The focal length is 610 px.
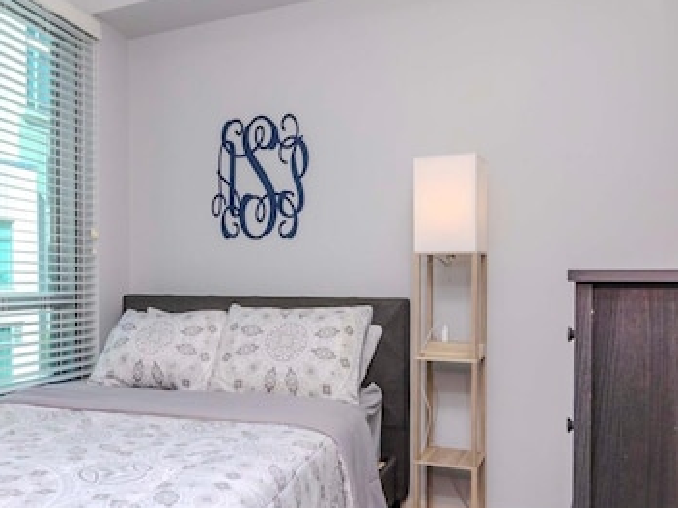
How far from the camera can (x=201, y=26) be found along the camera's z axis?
10.5 feet

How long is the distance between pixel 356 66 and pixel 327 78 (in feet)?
0.48

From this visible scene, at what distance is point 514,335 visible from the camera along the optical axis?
2.68m

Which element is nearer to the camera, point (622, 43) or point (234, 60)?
point (622, 43)

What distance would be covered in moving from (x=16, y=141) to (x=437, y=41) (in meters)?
1.92

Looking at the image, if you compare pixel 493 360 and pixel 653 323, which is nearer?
pixel 653 323

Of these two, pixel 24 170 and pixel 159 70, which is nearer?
pixel 24 170

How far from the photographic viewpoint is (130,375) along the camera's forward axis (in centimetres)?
260

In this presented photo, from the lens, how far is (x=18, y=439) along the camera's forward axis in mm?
1657

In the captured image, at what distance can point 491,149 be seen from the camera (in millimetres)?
2745

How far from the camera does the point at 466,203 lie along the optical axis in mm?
2376

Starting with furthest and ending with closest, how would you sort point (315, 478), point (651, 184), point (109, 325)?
point (109, 325), point (651, 184), point (315, 478)

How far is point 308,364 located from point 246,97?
1445 mm

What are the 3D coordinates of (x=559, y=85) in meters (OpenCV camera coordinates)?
(0.89, -0.69, 2.67)

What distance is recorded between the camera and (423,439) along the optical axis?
8.74ft

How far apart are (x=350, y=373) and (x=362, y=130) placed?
1166 millimetres

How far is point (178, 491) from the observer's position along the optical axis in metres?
1.26

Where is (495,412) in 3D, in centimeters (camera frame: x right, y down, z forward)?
(66, 69, 270)

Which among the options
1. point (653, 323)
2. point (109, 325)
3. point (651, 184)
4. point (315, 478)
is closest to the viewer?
point (653, 323)

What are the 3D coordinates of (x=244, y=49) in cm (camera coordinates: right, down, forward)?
(-50, -104, 312)

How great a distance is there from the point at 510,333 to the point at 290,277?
1.04m

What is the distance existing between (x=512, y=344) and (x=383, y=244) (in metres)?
0.71

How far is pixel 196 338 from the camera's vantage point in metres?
2.63
